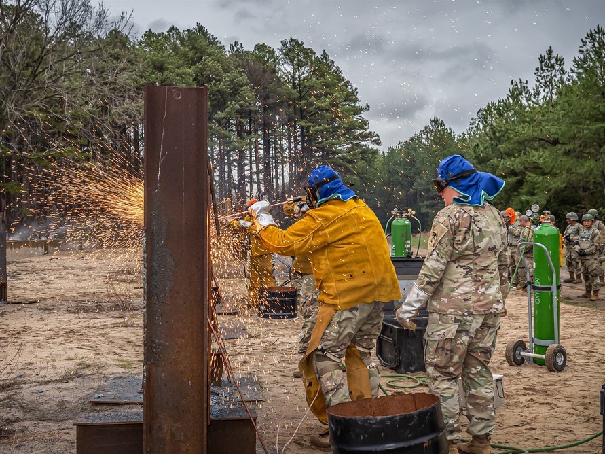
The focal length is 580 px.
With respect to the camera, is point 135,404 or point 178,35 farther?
point 178,35

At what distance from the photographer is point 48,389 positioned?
5.79m

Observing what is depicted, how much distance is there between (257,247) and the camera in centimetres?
1069

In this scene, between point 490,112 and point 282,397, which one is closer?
point 282,397

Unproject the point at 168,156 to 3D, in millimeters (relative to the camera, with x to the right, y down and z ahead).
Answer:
(-708, -372, 3081)

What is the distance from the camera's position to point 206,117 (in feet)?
10.1

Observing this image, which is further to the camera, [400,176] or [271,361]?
[400,176]

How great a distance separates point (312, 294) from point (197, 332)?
3250 millimetres

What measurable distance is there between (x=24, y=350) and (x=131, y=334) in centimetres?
157

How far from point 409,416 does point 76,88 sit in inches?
872

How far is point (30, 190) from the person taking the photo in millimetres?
30995

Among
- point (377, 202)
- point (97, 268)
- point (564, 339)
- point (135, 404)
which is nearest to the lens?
point (135, 404)

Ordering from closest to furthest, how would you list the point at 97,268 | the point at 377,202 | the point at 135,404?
the point at 135,404
the point at 97,268
the point at 377,202

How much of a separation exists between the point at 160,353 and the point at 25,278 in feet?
44.3

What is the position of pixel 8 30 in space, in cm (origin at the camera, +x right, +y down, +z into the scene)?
(-1056, -703, 2082)

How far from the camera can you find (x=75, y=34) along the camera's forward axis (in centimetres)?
2281

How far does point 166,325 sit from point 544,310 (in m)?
5.35

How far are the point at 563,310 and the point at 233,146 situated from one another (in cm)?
2724

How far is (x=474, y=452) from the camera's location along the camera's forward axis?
4297 mm

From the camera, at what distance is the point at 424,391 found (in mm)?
5992

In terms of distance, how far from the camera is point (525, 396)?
592 centimetres

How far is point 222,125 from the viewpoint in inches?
1512

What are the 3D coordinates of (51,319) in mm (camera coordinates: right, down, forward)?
(-4119, 1523, 9544)
